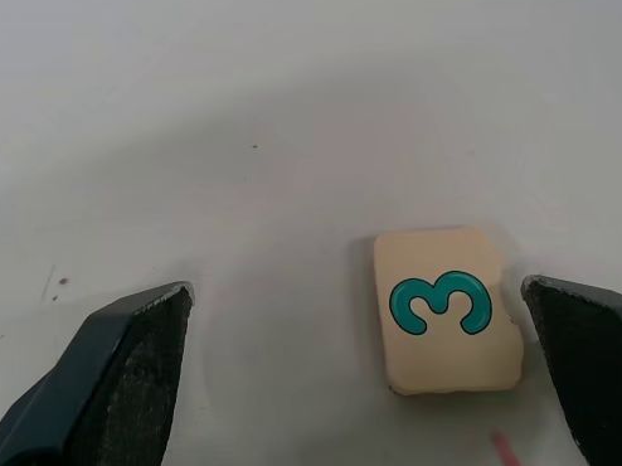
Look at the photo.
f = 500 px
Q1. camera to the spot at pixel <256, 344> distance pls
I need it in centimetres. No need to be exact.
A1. About 11 cm.

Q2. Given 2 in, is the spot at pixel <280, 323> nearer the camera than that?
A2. no

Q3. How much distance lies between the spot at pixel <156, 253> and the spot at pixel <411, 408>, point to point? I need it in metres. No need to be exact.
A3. Around 0.07 m.

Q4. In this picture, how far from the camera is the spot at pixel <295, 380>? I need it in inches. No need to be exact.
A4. I'd say 4 in.

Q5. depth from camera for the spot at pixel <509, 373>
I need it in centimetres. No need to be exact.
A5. Roughly 10 cm.

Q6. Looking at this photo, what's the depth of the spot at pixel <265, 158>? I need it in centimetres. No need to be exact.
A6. About 13 cm.

